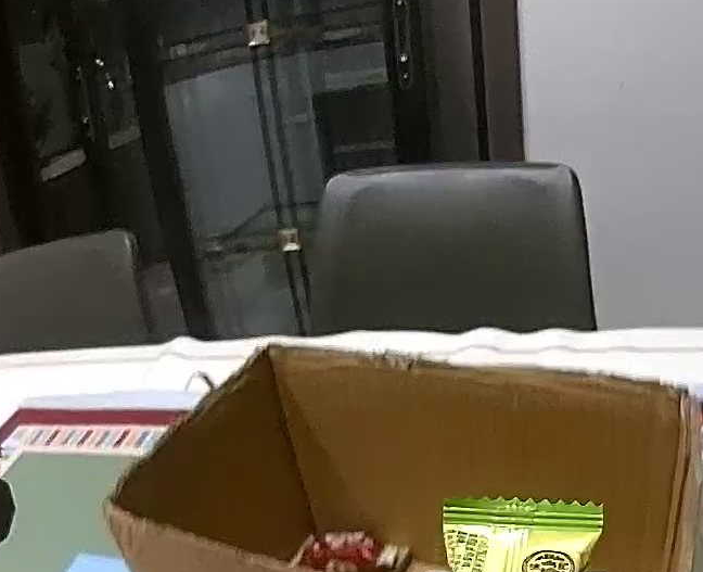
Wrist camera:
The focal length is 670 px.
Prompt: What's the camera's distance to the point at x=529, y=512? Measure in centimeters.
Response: Approximately 11.9 cm.

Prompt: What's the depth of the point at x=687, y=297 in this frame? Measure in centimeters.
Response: Approximately 128.5 cm.

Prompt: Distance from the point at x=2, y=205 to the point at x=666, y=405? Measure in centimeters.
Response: Approximately 204.0 cm.

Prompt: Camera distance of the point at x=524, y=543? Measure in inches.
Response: Approximately 4.5 in.

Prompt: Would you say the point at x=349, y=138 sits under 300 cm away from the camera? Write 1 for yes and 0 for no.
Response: 1

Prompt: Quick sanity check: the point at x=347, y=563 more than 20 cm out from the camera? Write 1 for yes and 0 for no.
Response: 1

